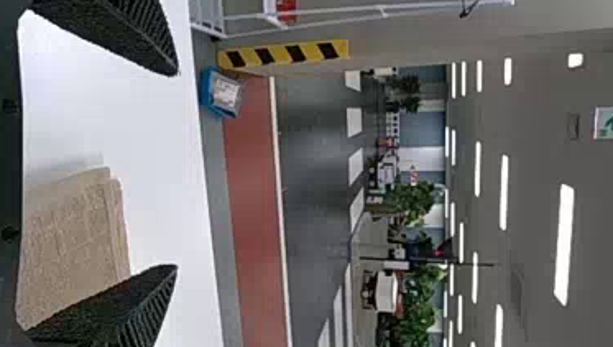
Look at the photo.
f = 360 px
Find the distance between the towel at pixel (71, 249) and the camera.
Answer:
Approx. 0.34 metres.
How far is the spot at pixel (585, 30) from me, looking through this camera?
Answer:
Approx. 1.59 metres.
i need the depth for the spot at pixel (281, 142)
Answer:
Approx. 3.34 metres.
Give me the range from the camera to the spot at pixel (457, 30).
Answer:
Approx. 1.74 metres.
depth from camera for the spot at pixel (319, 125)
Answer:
Approx. 4.67 metres.
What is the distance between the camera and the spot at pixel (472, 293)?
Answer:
Approx. 8.54 metres.
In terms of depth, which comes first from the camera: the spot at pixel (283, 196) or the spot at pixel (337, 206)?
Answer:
The spot at pixel (283, 196).
